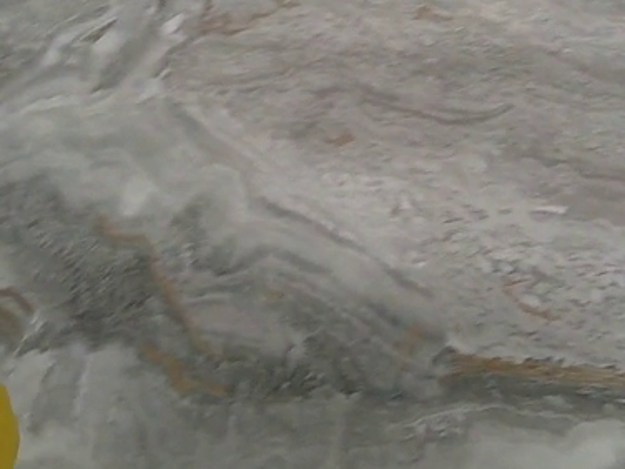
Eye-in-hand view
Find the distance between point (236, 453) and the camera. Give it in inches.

6.3 in

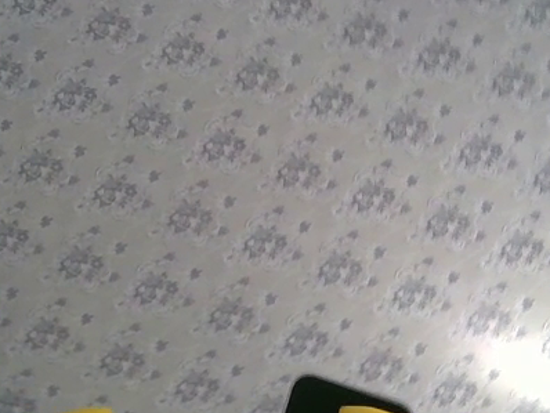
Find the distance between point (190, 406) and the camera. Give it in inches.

22.1 in

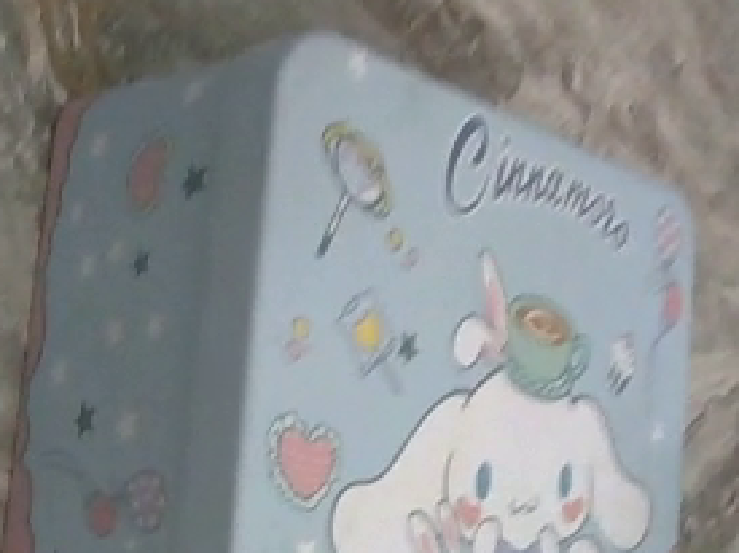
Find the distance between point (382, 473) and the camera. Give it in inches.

8.2 in

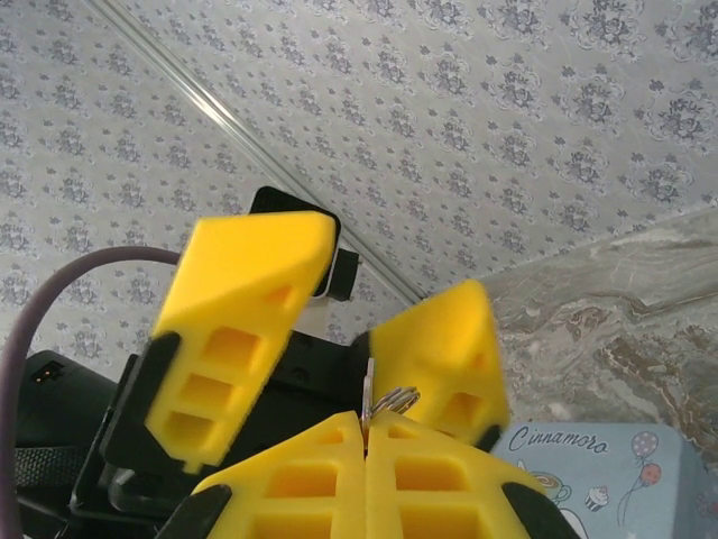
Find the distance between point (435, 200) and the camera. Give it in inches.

27.4 in

